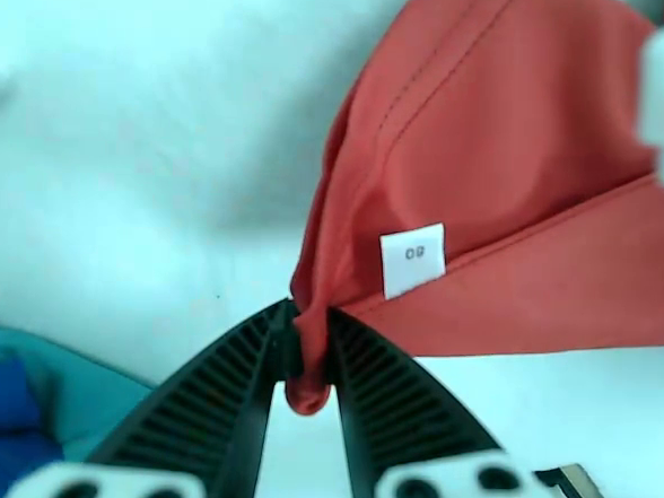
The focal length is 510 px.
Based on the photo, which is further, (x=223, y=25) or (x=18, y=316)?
(x=18, y=316)

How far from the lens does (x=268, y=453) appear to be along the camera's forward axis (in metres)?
0.22

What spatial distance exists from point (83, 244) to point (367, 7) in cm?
11.7

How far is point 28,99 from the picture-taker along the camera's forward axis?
0.15 m

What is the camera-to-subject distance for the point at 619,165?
0.15 m

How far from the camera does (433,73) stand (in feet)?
0.46

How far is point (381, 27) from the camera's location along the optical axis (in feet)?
0.47

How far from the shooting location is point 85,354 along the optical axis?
19.2 cm

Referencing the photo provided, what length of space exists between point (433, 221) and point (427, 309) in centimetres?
3.2

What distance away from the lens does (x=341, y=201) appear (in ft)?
0.47

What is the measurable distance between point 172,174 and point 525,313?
127mm

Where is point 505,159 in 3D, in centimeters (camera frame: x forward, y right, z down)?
(15.2, 5.2, -2.7)

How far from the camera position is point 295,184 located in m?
0.16

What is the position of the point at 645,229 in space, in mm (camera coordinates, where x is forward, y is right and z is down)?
(167, 102, -6)

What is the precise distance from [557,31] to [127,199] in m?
0.14

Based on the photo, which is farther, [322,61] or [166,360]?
[166,360]

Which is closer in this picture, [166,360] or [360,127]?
[360,127]
